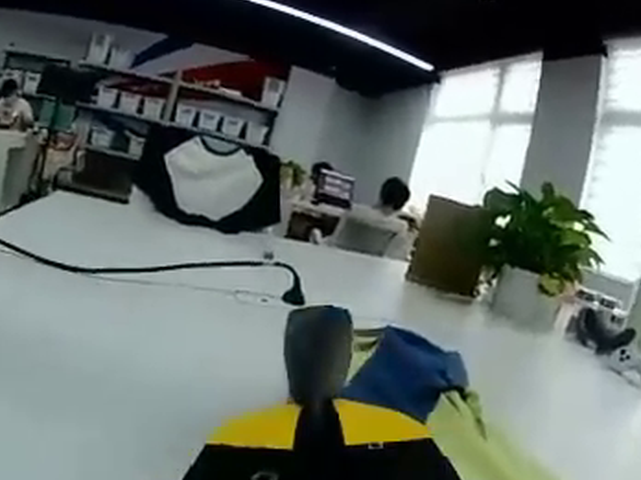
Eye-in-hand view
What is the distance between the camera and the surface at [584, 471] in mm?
I'd say 267 mm.
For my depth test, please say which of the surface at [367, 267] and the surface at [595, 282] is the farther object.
The surface at [595, 282] sits farther back.
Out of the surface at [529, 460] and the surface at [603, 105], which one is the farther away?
The surface at [603, 105] is the more distant one.
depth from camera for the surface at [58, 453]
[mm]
Maybe 168 mm.
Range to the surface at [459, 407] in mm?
Somewhere near 357 mm.
